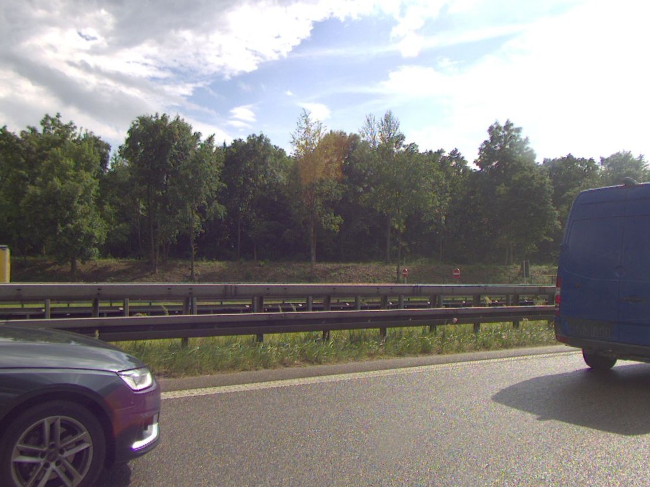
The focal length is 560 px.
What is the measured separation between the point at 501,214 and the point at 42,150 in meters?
49.7

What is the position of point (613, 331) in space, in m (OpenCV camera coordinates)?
(3.66, 1.09, 7.77)

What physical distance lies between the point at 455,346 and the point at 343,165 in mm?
65374

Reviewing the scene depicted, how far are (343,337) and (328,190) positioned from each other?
183ft

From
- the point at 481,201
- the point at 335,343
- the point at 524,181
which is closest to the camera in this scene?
the point at 335,343

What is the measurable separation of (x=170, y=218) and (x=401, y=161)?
24.6 m

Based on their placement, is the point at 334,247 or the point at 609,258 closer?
the point at 609,258

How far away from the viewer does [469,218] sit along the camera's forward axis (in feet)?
259

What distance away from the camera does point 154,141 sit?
54.1 meters

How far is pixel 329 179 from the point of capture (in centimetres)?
5965

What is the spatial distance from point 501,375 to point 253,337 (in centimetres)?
365

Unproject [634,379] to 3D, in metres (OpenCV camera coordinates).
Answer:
(4.05, 1.74, 8.01)

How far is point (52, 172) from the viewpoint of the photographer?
150 feet

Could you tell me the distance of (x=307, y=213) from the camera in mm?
63244

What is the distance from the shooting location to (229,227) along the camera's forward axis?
74.9m

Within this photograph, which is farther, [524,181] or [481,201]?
[481,201]

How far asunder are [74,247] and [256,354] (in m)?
41.1

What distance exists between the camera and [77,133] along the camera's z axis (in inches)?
2134

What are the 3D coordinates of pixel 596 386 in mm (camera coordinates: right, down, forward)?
(3456, 1784, 7733)

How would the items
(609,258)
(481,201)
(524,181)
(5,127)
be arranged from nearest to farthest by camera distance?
(609,258)
(5,127)
(524,181)
(481,201)

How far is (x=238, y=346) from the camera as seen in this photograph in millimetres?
7945

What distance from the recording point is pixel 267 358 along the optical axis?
802 centimetres

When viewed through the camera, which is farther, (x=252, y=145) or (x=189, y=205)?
(x=252, y=145)
